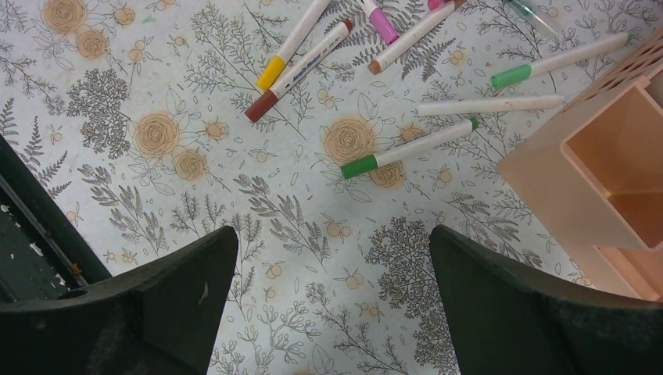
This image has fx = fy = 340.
the purple pen @ (x=376, y=16) horizontal side vs hand: Right
end effector approach offset of the purple pen @ (x=376, y=16): 224 mm
